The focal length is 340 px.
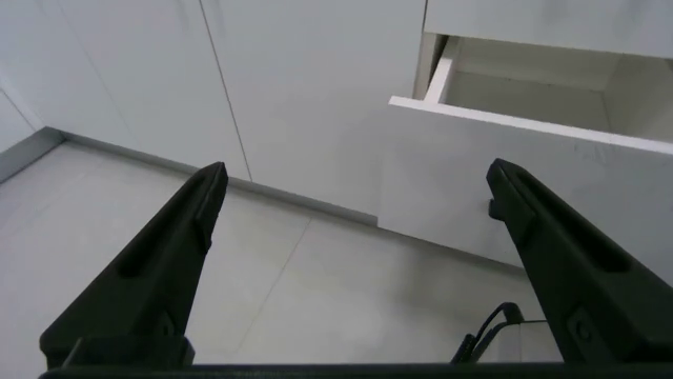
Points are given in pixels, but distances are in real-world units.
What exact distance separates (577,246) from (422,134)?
28.6cm

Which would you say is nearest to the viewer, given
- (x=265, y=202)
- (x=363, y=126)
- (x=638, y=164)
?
(x=638, y=164)

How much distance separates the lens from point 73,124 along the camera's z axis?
1.026 m

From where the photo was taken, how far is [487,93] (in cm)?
68.1

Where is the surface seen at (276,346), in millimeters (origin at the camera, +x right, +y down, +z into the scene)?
(-122, 307, 706)

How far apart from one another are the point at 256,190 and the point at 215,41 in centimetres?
42.9

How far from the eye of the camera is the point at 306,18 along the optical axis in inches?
21.25

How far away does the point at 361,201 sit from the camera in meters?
0.776

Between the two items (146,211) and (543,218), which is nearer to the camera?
(543,218)

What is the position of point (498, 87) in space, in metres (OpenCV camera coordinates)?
(0.336, -0.226, 0.692)

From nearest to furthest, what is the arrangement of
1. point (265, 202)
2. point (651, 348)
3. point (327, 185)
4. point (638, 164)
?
point (651, 348), point (638, 164), point (327, 185), point (265, 202)

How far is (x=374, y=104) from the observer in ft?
1.967

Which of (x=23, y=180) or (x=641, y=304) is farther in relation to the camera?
(x=23, y=180)

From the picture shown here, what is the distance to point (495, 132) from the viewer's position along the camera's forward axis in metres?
0.331

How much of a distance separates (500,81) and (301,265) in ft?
1.979

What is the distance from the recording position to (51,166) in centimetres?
109.8

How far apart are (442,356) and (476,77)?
0.582 m

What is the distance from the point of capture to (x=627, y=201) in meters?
0.329

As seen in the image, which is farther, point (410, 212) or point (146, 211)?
point (146, 211)

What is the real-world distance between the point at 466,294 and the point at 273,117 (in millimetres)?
571

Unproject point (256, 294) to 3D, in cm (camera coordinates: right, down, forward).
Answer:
(-18.1, 22.0, 78.6)

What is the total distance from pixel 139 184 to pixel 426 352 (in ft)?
3.002

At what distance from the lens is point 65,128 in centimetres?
106.2
